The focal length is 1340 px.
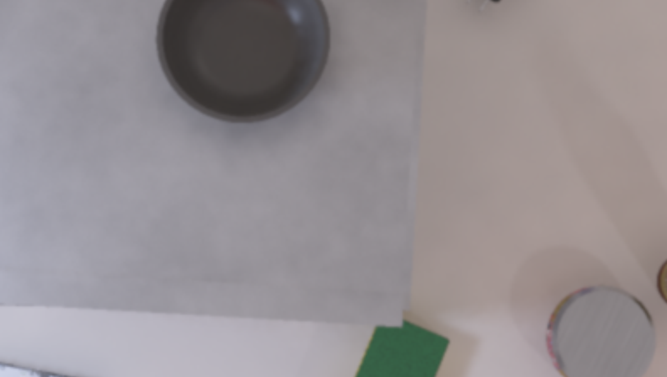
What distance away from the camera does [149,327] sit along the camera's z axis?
3.610 feet

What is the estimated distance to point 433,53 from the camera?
3.684 feet

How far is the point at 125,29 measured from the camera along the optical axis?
65.9 centimetres

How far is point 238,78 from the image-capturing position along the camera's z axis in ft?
2.14

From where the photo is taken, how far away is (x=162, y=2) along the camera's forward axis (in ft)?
2.17

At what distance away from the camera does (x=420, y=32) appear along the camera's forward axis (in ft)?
2.17

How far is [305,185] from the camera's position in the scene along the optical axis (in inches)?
25.70

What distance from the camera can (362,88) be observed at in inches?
25.88

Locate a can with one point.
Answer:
[602,339]
